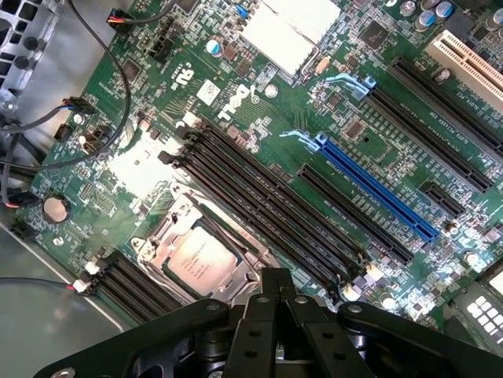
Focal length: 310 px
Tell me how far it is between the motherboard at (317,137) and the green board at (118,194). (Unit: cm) ~15.1 centimetres
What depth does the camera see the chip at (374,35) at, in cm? Somewhere near 17.9 centimetres.
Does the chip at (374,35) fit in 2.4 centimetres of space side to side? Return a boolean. true
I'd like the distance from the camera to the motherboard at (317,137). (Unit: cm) 18.2 centimetres from the camera.
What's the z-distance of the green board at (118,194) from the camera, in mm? About 232 millimetres from the camera.
